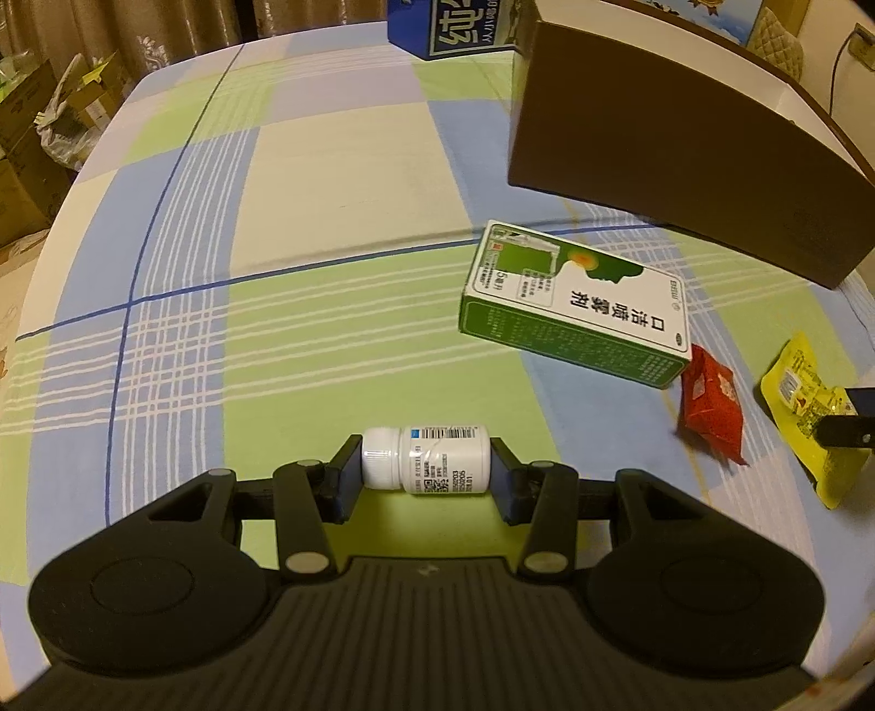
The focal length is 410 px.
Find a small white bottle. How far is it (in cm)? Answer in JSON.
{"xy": [425, 461], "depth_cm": 13.8}
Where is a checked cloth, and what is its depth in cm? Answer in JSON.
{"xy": [307, 181], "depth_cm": 25.5}
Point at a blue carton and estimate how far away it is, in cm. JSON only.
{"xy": [453, 27], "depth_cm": 33.8}
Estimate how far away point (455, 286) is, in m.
0.216
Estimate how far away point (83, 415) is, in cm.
16.7
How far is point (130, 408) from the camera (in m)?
0.173
